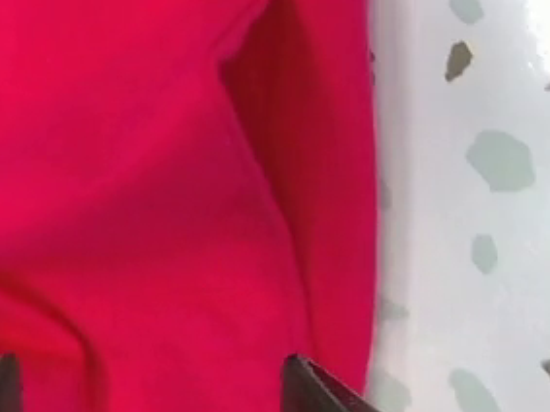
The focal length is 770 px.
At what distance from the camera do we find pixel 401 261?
0.237 meters

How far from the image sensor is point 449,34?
0.220 metres

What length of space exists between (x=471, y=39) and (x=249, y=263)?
3.31 inches

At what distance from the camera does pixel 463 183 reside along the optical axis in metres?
0.228

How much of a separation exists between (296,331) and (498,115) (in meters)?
0.081

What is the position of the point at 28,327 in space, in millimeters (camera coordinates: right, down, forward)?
(-76, 37, 227)

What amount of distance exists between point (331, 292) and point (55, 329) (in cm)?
8.4

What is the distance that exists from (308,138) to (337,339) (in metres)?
0.060

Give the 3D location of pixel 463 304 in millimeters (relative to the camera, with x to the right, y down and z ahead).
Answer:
(55, 30, 236)

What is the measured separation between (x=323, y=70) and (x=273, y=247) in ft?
0.161

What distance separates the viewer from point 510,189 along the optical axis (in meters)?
0.226

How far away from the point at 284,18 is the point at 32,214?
3.32 inches

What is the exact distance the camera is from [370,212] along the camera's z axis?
221mm

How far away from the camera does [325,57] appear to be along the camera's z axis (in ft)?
0.686

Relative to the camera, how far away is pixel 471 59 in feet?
0.723

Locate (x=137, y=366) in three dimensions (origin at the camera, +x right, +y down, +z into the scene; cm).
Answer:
(-4.2, 4.9, 22.9)

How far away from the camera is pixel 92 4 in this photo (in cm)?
20.7

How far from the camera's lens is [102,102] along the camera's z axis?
0.204 metres
